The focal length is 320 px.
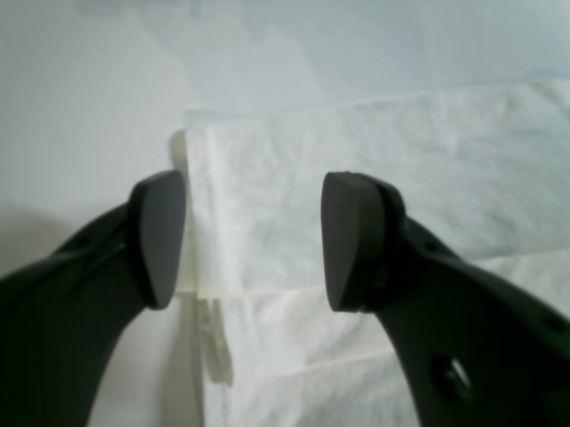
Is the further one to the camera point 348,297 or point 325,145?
point 325,145

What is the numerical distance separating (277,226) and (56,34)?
0.22m

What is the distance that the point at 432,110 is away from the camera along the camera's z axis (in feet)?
0.66

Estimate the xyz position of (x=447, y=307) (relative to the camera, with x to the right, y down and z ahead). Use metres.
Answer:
(0.033, 0.019, 0.069)

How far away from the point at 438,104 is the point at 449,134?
0.064 ft

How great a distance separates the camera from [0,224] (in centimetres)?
20.0

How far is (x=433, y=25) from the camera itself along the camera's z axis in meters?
0.21

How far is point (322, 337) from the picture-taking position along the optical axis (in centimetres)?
18.2

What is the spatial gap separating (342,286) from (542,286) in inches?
6.23

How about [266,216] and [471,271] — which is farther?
[266,216]

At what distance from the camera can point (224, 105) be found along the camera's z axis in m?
0.21

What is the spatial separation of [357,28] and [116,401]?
0.900 feet

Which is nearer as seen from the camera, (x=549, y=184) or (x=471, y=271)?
(x=471, y=271)

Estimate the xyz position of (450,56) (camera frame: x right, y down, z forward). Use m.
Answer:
(0.101, -0.096, 0.206)

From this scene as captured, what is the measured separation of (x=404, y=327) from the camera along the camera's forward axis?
0.08 meters

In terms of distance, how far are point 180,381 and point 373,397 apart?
10.8cm

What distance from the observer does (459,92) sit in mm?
202

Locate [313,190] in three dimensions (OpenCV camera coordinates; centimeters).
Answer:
(1.7, -1.4, 19.6)

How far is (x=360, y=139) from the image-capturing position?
200 mm

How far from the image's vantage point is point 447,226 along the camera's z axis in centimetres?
19.1

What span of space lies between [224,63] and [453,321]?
20.3 centimetres
